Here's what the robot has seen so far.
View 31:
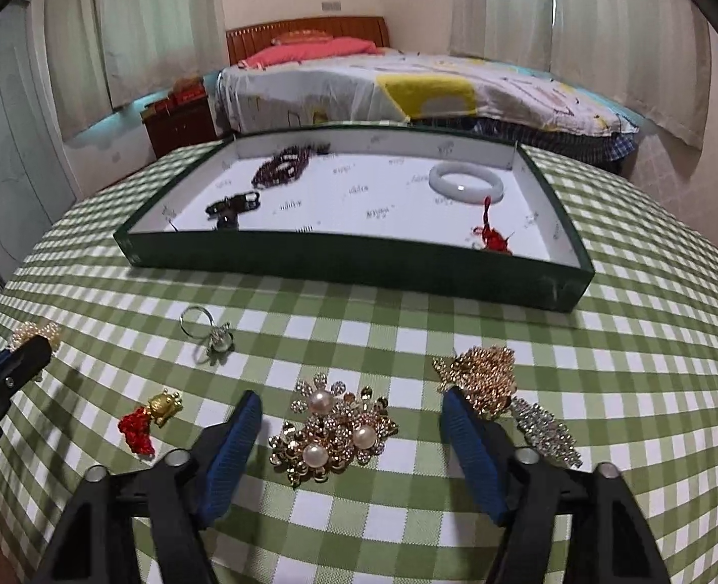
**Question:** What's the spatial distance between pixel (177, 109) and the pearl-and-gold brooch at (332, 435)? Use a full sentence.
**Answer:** distance from pixel (177, 109) to the pearl-and-gold brooch at (332, 435) is roughly 218 cm

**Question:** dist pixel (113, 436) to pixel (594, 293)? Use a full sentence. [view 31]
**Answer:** The vector from pixel (113, 436) to pixel (594, 293) has a length of 30 cm.

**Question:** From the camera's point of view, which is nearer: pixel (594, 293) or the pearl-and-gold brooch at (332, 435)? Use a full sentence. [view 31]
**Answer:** Of the pearl-and-gold brooch at (332, 435) and pixel (594, 293), the one nearer the lens is the pearl-and-gold brooch at (332, 435).

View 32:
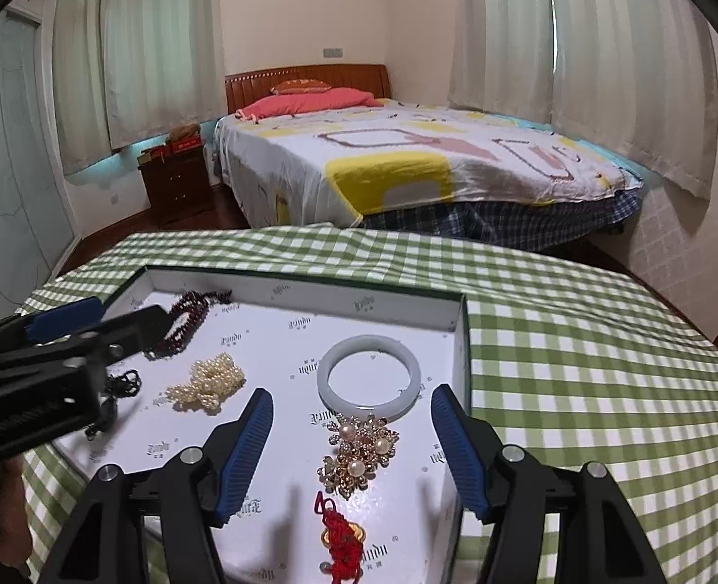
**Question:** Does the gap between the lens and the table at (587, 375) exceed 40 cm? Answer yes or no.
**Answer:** no

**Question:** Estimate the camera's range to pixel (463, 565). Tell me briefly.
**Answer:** Looking through the camera, pixel (463, 565) is about 10 cm away.

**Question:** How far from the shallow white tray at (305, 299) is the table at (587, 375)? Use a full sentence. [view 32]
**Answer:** distance from the table at (587, 375) to the shallow white tray at (305, 299) is roughly 25 cm

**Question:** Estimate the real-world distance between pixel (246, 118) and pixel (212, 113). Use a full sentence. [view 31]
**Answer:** The segment joining pixel (246, 118) and pixel (212, 113) has a length of 90 cm.

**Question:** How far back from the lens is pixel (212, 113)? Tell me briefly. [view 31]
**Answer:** Looking through the camera, pixel (212, 113) is about 183 cm away.

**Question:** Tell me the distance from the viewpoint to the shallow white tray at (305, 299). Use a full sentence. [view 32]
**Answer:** The range from the camera to the shallow white tray at (305, 299) is 26 cm.

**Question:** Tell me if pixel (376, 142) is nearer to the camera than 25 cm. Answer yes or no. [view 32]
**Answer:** no

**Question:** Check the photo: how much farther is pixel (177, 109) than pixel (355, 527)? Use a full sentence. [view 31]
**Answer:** The camera's distance to pixel (177, 109) is greater than its distance to pixel (355, 527) by 139 cm.

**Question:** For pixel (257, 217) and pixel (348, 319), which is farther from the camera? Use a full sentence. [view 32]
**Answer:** Of pixel (257, 217) and pixel (348, 319), the one with the larger depth is pixel (257, 217).

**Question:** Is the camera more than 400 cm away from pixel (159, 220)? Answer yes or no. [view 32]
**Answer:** no

